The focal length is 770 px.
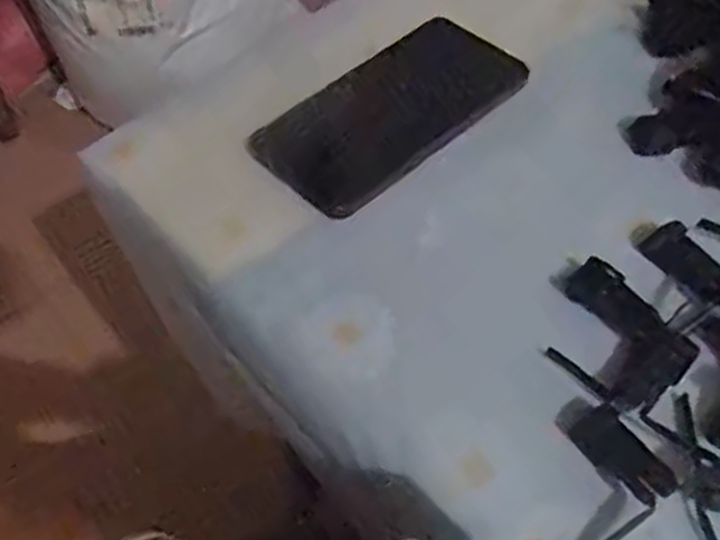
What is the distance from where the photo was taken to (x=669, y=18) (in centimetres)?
49.8

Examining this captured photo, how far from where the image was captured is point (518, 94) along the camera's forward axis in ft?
1.546

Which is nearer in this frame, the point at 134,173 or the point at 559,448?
the point at 559,448

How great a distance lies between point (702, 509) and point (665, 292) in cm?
10.8

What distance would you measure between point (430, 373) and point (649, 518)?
0.106 metres

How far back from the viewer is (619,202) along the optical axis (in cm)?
42.4

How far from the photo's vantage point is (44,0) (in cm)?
92.8

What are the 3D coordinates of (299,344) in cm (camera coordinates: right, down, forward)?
(-2.9, 3.5, 36.2)

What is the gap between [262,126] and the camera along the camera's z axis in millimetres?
437

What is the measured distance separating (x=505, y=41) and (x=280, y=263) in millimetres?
222

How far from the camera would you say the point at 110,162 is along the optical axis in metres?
0.414

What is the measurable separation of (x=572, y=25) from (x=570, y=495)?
311 millimetres

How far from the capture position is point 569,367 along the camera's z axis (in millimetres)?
369

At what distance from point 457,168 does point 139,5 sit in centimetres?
64.8

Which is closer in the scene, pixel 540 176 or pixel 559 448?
pixel 559 448

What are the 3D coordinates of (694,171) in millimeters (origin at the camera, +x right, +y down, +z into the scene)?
(183, -54, 436)

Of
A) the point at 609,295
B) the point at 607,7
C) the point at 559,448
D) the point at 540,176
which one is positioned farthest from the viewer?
the point at 607,7

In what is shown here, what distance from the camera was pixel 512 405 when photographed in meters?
0.356

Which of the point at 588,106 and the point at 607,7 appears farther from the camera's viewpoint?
the point at 607,7

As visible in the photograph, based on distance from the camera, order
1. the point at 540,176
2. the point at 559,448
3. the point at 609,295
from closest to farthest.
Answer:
1. the point at 559,448
2. the point at 609,295
3. the point at 540,176

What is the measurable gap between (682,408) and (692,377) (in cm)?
1.7

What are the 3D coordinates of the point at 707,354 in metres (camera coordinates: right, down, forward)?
(0.159, 0.039, 0.367)

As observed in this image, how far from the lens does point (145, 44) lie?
0.986 m
